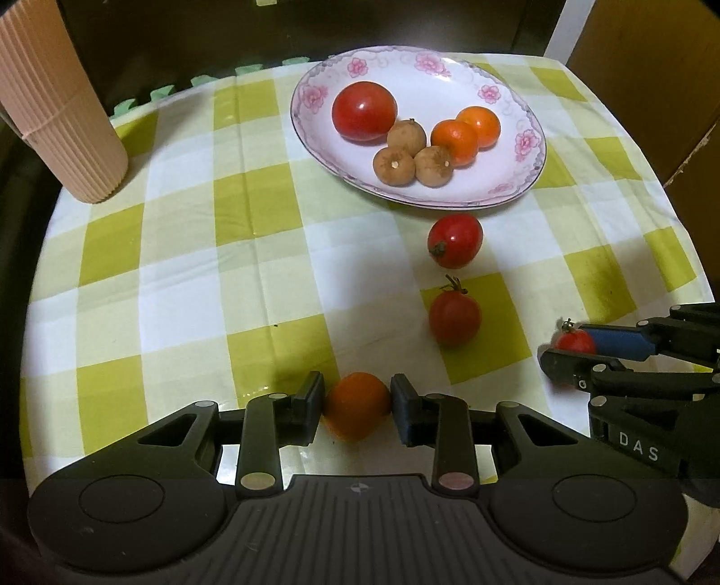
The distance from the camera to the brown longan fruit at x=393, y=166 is eighteen centimetres.
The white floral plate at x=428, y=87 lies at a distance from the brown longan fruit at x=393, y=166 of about twelve centimetres.
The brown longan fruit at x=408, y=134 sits nineteen centimetres from the camera.
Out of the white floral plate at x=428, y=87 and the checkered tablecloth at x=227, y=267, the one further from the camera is the white floral plate.
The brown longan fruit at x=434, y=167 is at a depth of nineteen centimetres.
